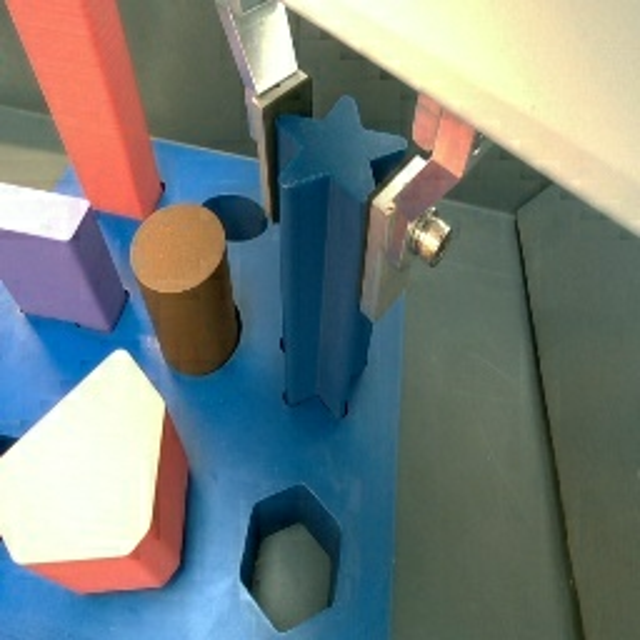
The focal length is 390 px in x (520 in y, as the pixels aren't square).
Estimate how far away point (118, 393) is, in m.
0.136
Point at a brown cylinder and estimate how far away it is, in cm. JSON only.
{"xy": [178, 253], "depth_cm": 16.6}
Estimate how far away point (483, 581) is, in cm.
20.9
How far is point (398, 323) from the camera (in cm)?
22.0
